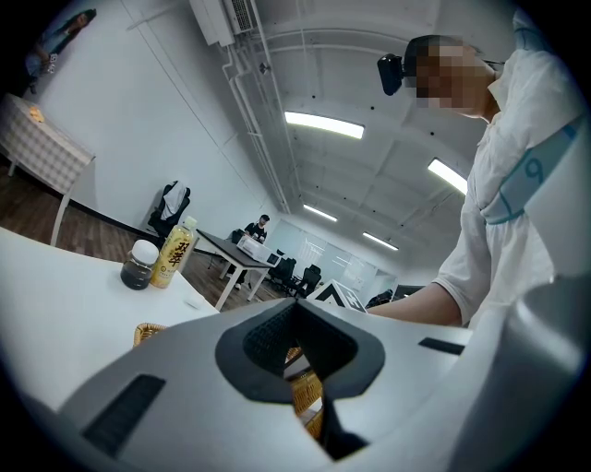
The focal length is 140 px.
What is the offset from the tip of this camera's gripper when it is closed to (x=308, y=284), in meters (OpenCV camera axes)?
(0.334, 1.183, 3.208)

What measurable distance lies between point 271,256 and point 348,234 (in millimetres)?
3768

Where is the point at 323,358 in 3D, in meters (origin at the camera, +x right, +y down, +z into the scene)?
(0.018, 0.080, 0.071)

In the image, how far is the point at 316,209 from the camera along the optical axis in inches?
194.38

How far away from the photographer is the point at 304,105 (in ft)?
7.029

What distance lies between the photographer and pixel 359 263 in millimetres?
4688

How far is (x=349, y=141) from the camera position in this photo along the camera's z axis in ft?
8.153

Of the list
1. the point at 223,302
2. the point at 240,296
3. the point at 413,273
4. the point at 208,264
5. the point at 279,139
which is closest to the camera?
the point at 223,302

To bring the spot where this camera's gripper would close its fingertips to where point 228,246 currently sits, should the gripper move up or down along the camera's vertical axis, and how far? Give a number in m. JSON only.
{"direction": "down", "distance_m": 0.107}

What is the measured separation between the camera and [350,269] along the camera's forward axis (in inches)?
182.83

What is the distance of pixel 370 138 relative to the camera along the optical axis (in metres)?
2.164

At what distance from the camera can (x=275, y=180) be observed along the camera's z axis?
3724mm

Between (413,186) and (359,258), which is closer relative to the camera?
(413,186)

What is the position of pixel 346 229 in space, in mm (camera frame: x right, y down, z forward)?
(1970, -203, 5137)

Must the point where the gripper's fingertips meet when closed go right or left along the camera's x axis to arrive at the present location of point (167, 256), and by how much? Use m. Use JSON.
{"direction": "left", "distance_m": 0.334}

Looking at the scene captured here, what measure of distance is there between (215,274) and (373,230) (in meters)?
5.195

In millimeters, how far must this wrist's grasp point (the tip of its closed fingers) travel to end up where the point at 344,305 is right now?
88

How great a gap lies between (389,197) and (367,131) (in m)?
1.901

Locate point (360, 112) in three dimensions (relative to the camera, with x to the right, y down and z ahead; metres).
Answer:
(1.107, -2.075, 1.779)

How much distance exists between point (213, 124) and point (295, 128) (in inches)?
72.36

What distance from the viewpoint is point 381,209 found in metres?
3.788

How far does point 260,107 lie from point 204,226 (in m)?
2.783

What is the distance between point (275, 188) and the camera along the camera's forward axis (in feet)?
13.750

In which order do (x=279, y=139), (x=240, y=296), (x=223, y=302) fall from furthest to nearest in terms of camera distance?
(x=279, y=139) → (x=240, y=296) → (x=223, y=302)

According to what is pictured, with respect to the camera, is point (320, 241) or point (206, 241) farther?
point (320, 241)

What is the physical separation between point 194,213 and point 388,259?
19.859 ft
